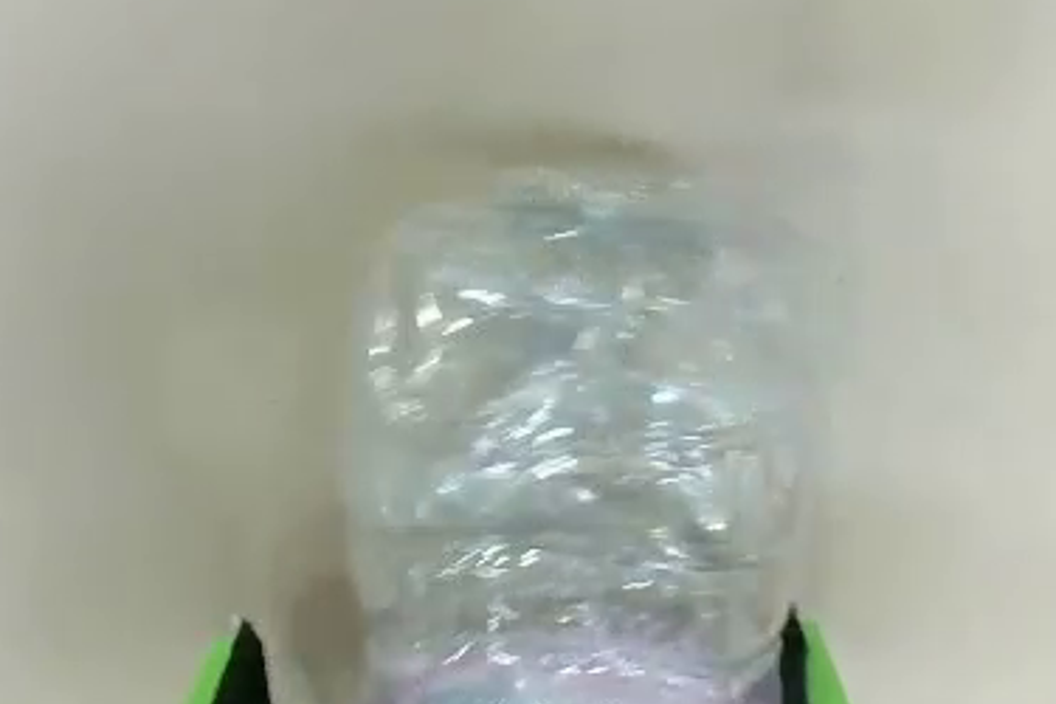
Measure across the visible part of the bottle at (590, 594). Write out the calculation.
Actual size ≈ 5.5 cm
Edges: (356, 585), (787, 602)
Size in the image = √((787 - 356)² + (602 - 585)²) = 431 px
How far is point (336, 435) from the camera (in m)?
0.142
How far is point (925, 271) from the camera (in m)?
0.135
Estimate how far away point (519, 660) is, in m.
0.114
